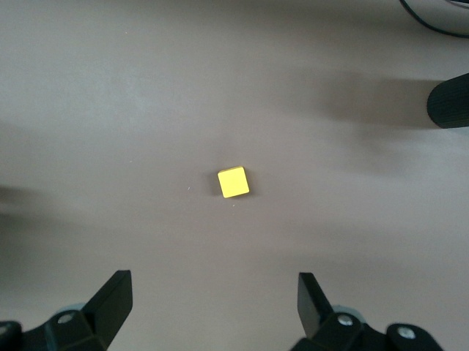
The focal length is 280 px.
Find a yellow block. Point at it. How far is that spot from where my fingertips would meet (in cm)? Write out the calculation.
Where the fingertips would meet: pixel (217, 279), depth ≈ 16.4 cm
Yellow block: pixel (233, 182), depth ≈ 53.5 cm
Ahead = object depth − fingertip depth = 53.5 − 16.4 = 37.1 cm
Right of the fingertips ≈ 0.5 cm
Down from the fingertips ≈ -4.9 cm
Total distance = √(ahead² + right² + down²) = √(37.1² + 0.5² + (-4.9)²) = 37.4 cm
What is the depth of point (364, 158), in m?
0.578
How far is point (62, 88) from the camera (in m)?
0.567
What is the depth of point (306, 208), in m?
0.589
